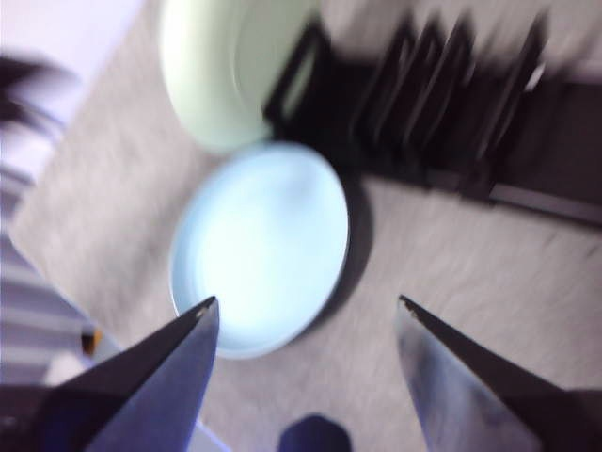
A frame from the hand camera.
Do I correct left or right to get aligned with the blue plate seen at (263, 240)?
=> left
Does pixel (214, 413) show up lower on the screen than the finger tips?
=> yes
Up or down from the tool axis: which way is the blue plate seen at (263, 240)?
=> down
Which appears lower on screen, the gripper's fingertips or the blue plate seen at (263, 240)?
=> the gripper's fingertips
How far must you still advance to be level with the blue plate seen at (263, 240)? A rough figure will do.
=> 11 inches
